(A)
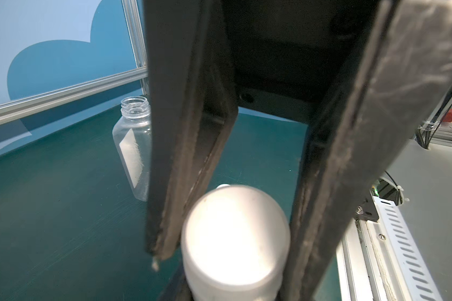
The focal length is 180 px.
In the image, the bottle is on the left.
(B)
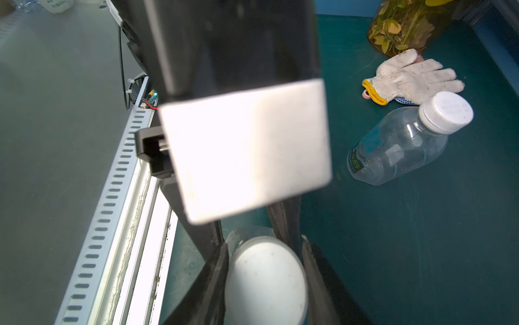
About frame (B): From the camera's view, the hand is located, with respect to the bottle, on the left.
